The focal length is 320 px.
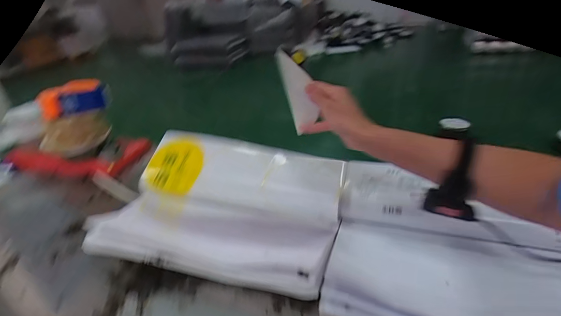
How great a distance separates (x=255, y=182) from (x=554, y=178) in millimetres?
465

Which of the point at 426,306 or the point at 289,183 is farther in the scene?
the point at 289,183

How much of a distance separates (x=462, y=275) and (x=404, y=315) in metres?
0.133

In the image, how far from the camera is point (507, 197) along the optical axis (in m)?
0.362

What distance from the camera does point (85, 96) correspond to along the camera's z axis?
82.5 centimetres

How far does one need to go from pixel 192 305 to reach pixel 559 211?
485mm

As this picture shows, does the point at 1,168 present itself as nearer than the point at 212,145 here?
No

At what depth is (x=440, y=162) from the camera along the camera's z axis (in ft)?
1.327

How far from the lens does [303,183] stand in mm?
600

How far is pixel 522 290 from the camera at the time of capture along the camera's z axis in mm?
445

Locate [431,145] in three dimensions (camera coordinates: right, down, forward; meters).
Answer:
(0.191, -0.015, 0.398)

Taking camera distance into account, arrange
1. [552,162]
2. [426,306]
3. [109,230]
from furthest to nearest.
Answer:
[109,230] → [426,306] → [552,162]

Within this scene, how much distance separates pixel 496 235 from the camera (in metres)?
0.518

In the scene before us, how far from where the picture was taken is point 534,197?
35.3 cm

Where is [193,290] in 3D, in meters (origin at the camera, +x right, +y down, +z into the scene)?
(-0.140, 0.214, 0.508)

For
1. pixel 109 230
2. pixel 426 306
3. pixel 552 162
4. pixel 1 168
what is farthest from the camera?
pixel 1 168

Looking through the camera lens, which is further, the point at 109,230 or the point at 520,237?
the point at 109,230

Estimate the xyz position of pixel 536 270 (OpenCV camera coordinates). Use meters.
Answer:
(0.379, 0.166, 0.466)

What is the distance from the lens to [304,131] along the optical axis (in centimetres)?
53.6

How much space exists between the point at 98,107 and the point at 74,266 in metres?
0.446

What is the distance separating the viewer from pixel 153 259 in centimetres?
53.9

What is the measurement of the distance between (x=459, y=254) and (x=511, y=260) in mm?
70

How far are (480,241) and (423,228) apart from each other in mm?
87
